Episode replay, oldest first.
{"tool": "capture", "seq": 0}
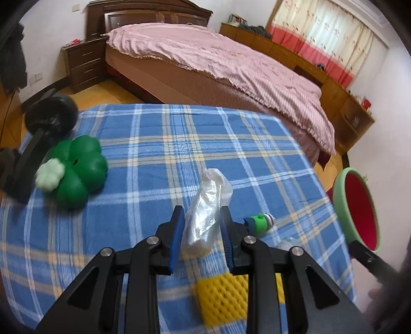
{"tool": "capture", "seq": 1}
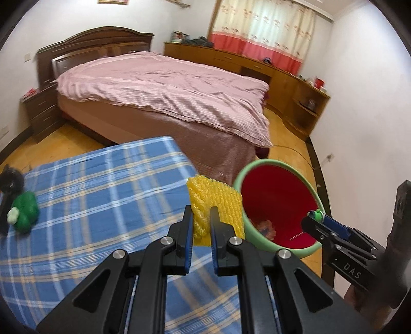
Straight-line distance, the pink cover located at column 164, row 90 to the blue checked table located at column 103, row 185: 71cm.
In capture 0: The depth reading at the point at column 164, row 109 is 25cm.
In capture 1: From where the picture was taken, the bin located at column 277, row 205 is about 45cm away.
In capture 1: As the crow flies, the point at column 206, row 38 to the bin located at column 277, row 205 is 350cm.
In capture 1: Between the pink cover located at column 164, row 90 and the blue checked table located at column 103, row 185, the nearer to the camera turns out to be the blue checked table.
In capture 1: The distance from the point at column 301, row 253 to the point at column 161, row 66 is 193cm.
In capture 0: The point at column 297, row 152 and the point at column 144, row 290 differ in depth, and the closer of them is the point at column 144, row 290.
